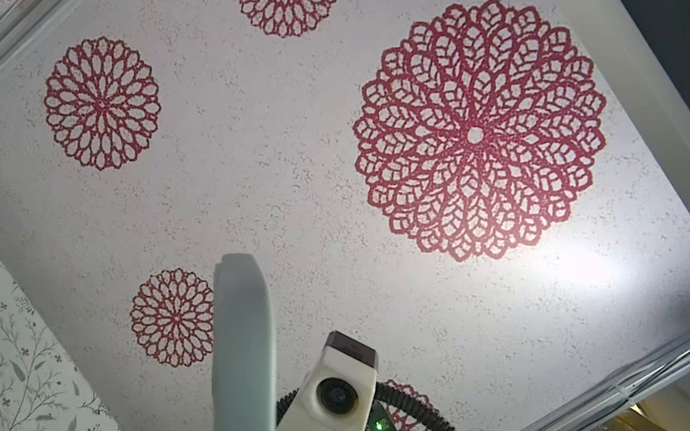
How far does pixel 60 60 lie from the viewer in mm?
602

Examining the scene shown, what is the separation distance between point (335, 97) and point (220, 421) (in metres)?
0.65

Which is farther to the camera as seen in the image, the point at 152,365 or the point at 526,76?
the point at 526,76

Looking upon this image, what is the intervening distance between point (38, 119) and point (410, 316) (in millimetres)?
725

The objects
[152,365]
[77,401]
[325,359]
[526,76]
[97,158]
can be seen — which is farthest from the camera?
[526,76]

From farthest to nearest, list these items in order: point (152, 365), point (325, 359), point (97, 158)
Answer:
point (152, 365) → point (97, 158) → point (325, 359)

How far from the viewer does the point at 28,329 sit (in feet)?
1.70

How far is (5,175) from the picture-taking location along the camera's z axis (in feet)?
1.96

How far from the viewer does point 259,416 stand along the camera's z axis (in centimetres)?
6.7

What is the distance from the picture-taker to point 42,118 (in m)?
0.60

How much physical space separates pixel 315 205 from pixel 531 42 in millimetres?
404

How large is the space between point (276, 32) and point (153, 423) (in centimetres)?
68.7

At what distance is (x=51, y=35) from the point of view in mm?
596

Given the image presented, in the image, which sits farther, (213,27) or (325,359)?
(213,27)

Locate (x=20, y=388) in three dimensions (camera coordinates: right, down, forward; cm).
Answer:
(-43.6, 22.2, 44.8)

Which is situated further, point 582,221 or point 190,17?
point 582,221

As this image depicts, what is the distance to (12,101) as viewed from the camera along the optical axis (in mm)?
591

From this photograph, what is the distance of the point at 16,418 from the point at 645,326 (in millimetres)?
962

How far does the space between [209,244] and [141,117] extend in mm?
237

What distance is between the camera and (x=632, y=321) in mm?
792

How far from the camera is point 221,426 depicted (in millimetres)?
65

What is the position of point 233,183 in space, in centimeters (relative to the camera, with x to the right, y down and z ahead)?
(-19.4, -5.2, 66.7)

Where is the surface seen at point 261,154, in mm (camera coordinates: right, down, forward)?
(-144, -97, 672)
